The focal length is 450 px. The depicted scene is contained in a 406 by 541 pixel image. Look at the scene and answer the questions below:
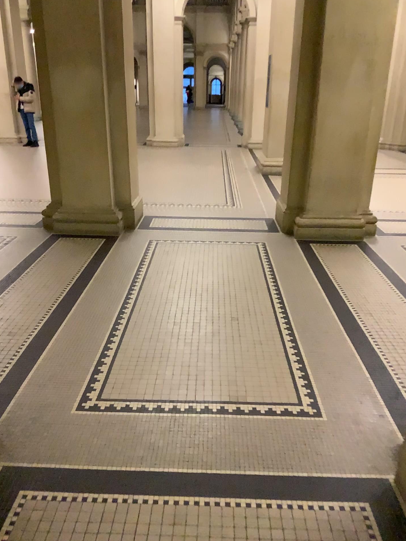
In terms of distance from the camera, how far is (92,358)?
2.68 metres

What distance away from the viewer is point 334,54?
4.35 meters

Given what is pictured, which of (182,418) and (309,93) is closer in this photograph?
(182,418)

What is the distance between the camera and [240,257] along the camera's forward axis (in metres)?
4.27

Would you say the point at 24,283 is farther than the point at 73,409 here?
Yes

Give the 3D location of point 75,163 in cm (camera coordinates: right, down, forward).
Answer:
(-133, -112, 474)

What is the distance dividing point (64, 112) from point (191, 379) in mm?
3278

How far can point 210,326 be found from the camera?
3.06 meters

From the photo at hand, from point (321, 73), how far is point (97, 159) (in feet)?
8.00

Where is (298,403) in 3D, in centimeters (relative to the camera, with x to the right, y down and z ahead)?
(48, 67, 231)

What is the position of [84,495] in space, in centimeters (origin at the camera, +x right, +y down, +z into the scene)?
(-46, 87, 177)

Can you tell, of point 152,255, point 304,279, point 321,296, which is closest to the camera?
point 321,296

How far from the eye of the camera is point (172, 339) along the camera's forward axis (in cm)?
290

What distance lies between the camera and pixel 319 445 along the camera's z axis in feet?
6.70

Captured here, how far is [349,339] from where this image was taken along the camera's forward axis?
9.54 feet

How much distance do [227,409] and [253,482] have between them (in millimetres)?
455

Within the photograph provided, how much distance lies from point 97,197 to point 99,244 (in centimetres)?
66

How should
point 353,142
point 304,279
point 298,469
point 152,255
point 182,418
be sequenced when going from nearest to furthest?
point 298,469 → point 182,418 → point 304,279 → point 152,255 → point 353,142

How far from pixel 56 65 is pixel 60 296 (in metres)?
2.41

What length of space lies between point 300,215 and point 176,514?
147 inches

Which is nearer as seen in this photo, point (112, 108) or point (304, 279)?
point (304, 279)

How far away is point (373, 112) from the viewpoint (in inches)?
177

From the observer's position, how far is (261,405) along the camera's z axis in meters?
2.30
